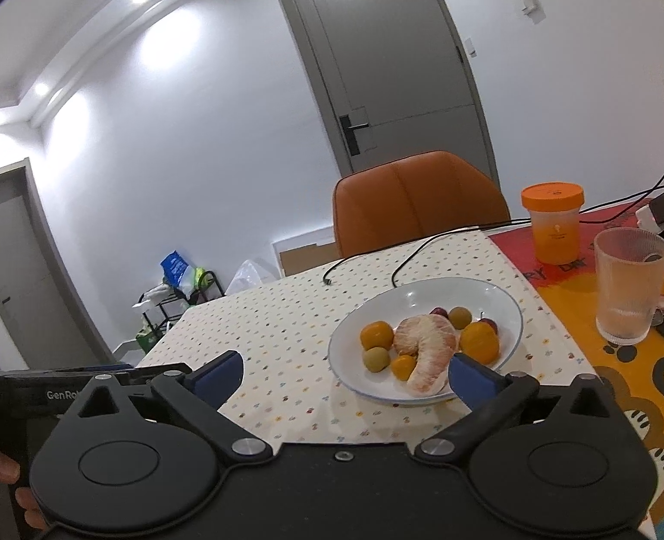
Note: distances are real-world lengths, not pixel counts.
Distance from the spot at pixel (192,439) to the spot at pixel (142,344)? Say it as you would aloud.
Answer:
Two hundred fifty-two centimetres
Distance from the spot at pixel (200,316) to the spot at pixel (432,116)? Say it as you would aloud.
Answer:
One hundred fifty-three centimetres
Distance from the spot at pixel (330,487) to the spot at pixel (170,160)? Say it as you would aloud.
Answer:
Two hundred seventeen centimetres
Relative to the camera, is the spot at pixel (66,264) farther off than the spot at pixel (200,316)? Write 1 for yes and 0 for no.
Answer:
1
